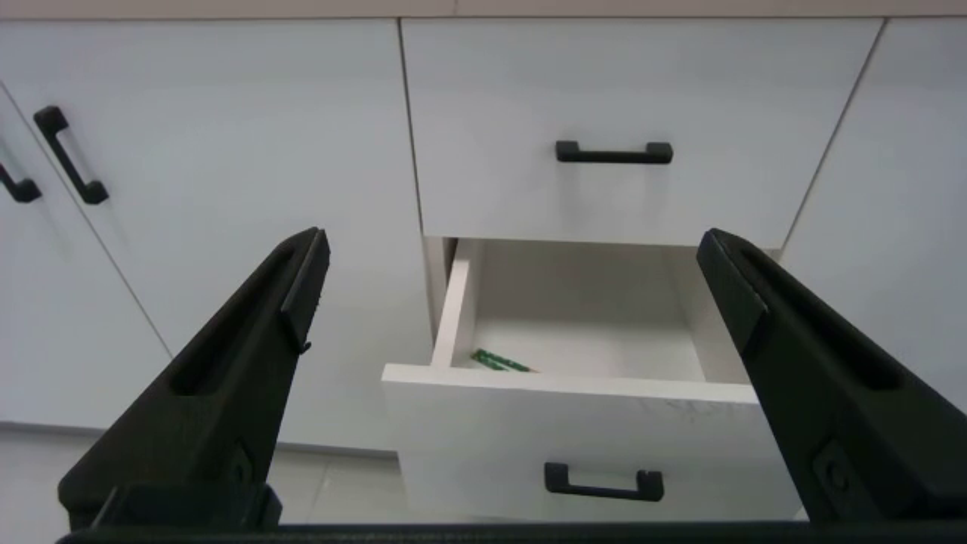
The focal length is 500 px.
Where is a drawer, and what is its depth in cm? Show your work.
Pixel: (730, 89)
Endpoints: (413, 133), (831, 133)
Size in the image = 831 - 413 = 418 px
True size: about 37.5 cm
Depth = focal length * true size / size in the image = 500 * 37.5 / 418 = 44.9 cm
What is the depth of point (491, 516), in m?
0.499
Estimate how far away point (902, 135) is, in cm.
43.6
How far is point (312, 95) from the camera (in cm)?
45.4
